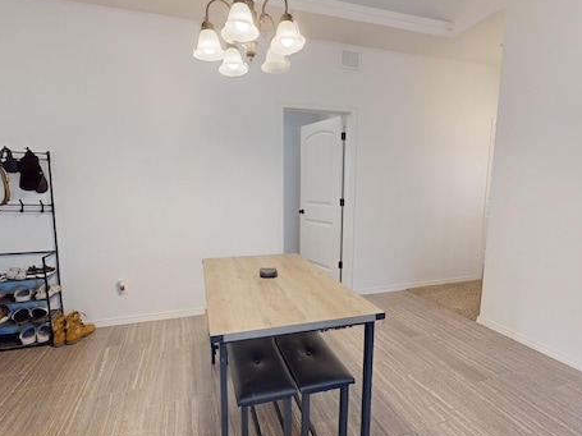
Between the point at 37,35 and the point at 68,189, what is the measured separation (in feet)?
4.00

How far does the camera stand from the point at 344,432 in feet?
4.76

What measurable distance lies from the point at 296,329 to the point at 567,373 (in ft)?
7.28

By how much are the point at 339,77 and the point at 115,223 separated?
2.65 meters

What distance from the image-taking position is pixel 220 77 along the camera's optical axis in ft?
9.66

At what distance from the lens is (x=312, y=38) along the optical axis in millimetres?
3231

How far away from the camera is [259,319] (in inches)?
50.1

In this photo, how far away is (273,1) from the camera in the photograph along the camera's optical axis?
259 cm

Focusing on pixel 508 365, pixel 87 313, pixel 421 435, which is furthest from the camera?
pixel 87 313

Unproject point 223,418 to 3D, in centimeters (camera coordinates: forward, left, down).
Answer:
(128, 28, 83)

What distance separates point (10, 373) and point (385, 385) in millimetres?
2527

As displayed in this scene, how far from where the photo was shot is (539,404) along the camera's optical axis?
6.25 ft

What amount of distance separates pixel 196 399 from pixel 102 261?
1583mm

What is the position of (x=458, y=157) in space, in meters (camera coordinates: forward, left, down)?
(3.98, -2.06, -0.74)

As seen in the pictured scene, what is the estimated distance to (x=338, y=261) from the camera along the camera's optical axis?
147 inches

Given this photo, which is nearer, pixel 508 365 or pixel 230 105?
pixel 508 365

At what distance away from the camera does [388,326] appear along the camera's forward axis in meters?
2.90

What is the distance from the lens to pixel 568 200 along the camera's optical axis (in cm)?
233

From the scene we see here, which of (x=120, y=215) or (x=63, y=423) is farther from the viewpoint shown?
(x=120, y=215)

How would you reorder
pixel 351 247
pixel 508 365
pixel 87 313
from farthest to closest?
pixel 351 247, pixel 87 313, pixel 508 365

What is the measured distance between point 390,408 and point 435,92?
3399mm

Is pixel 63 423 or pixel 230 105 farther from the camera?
pixel 230 105

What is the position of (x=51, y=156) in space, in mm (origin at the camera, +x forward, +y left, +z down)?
(2555, 1970, -503)
